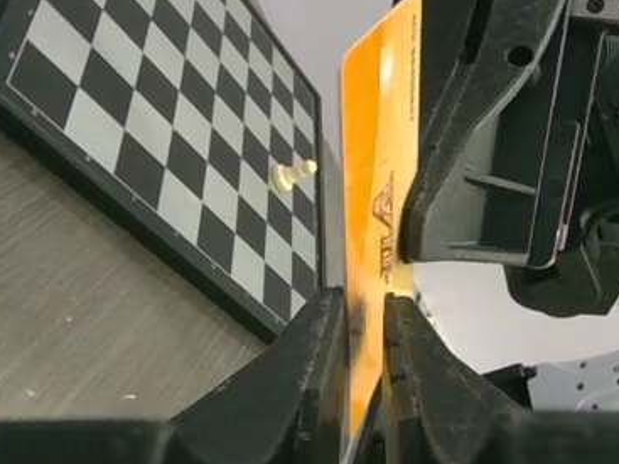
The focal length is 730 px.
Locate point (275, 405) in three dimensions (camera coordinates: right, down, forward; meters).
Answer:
(-0.004, 0.020, 0.087)

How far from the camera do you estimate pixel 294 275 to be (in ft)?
1.785

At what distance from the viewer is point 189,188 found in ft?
1.494

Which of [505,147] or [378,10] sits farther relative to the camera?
[378,10]

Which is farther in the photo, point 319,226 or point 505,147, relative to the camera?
point 319,226

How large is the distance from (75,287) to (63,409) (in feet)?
0.202

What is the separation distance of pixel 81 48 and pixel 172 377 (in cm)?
18.8

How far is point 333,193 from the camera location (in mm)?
741

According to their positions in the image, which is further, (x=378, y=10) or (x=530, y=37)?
(x=378, y=10)

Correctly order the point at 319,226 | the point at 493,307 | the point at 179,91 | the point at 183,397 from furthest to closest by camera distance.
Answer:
the point at 493,307 → the point at 319,226 → the point at 179,91 → the point at 183,397

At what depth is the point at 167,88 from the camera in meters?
0.475

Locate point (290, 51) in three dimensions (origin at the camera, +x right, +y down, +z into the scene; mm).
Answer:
(-18, -191, 769)

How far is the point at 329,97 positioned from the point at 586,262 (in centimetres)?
48.5

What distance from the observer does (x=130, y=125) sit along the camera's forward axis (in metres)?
0.422

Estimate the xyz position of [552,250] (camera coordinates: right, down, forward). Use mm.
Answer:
(80, 6, 233)

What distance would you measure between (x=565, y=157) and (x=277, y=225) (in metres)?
0.333

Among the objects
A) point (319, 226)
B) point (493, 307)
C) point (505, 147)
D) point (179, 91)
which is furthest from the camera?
point (493, 307)

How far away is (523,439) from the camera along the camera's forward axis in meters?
0.038

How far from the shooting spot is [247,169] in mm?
535

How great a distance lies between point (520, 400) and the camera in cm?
8.4

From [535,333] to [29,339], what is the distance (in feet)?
2.162

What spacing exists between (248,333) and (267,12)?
0.394 metres

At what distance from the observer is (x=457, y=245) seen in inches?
8.13
